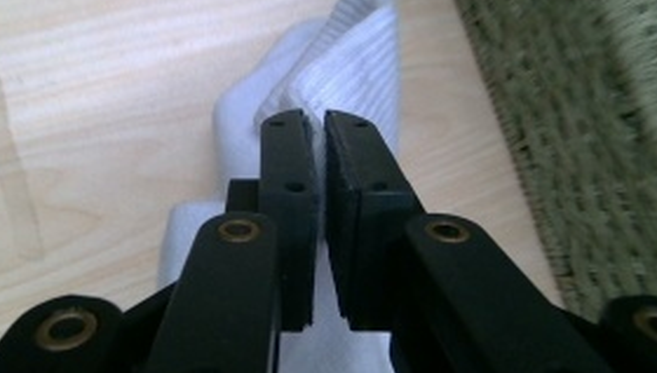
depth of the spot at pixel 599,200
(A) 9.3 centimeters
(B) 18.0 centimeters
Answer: B
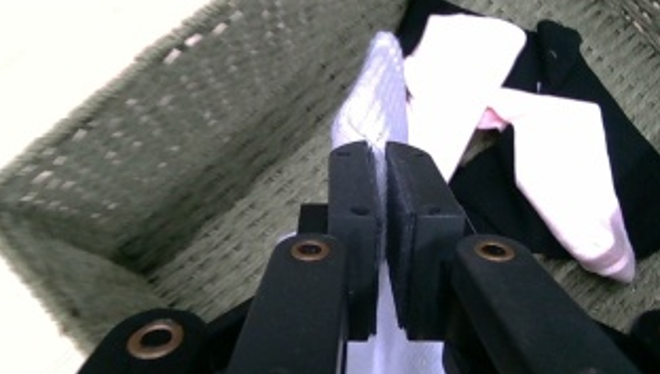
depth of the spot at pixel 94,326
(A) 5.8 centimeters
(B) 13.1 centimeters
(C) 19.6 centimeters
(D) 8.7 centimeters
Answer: C
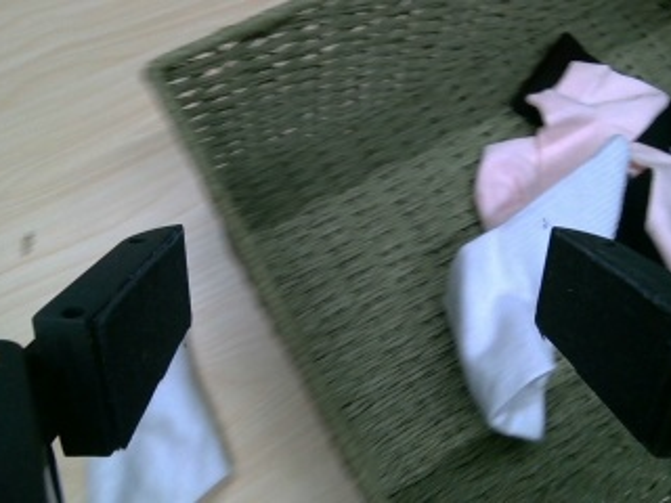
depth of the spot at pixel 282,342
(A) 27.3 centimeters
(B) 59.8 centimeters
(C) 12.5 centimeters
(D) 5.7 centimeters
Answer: A
